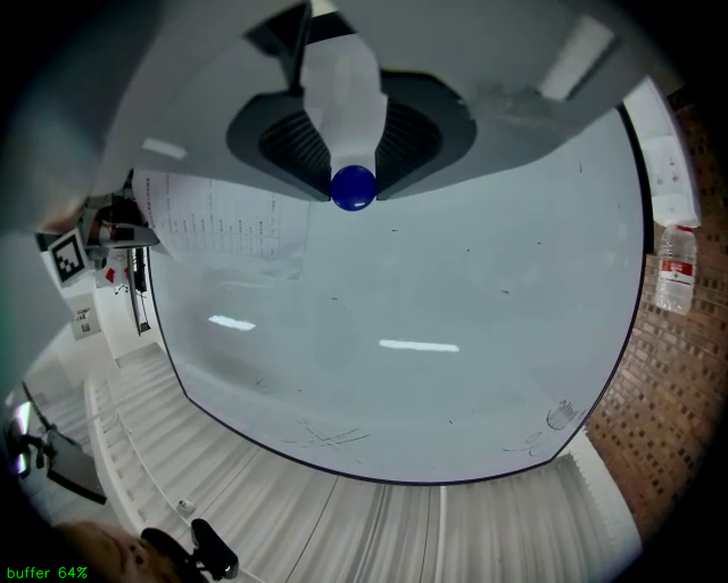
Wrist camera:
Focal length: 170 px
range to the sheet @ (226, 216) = 19.5cm
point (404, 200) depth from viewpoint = 14.5cm
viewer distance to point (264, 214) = 18.0cm
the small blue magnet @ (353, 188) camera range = 9.8cm
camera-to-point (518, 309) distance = 13.7cm
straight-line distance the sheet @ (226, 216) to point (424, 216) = 25.5cm
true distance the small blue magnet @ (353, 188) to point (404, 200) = 6.8cm
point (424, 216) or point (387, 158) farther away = Point (424, 216)
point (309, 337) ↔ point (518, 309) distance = 23.2cm
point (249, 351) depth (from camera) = 23.3cm
